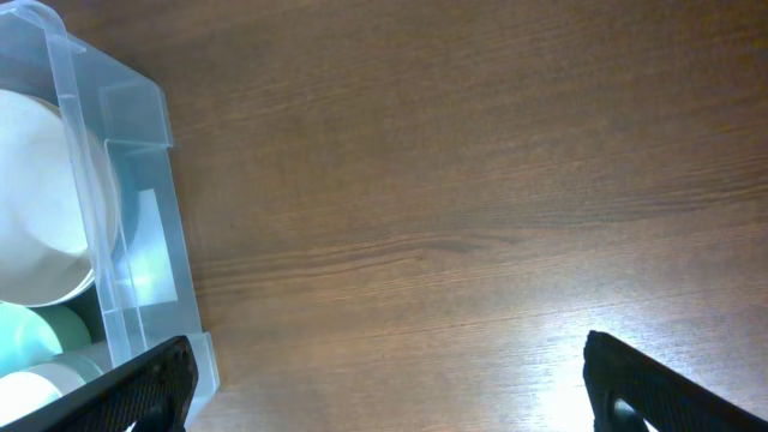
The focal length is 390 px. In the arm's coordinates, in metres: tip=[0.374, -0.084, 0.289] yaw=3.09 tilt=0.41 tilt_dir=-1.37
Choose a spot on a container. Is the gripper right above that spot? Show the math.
Container: pixel (57, 70)
Where the gripper would land: (414, 240)
Offset right in the picture ≈ -0.259 m
Offset up in the picture ≈ 0.134 m
Picture right, in the arm's axes = (cos(yaw), sin(yaw)) = (cos(3.09), sin(3.09)) = (-0.999, 0.052)
Picture up, in the arm's axes = (-sin(yaw), cos(yaw)) = (-0.052, -0.999)
Move = offset right × picture right + offset up × picture up = -0.259 × (-0.999, 0.052) + 0.134 × (-0.052, -0.999) = (0.252, -0.147) m
New position = tip + move = (0.374, -0.084) + (0.252, -0.147) = (0.626, -0.231) m
Length of the move = √(0.252² + (-0.147)²) = 0.292 m
Lined up (within 0.02 m)? 0.292 ≥ 0.02, so no
